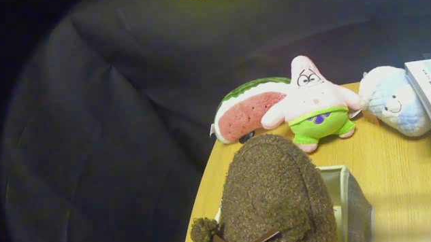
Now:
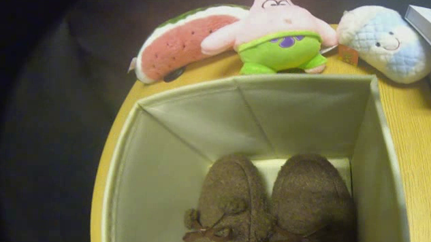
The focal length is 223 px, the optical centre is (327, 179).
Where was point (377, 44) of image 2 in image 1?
[385, 108]
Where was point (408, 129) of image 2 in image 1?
[418, 177]
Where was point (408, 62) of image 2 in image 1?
[410, 120]
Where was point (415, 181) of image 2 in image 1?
[420, 217]
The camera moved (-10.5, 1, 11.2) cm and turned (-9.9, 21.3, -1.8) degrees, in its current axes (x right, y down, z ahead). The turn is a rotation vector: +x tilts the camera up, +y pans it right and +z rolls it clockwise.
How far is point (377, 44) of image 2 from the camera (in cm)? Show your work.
In image 1: (385, 108)
Lens distortion: too large to triangulate
Depth by eye ≈ 27.3 cm
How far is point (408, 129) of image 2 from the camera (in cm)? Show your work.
In image 1: (418, 177)
Lens distortion: too large to triangulate
Depth by eye ≈ 31.7 cm
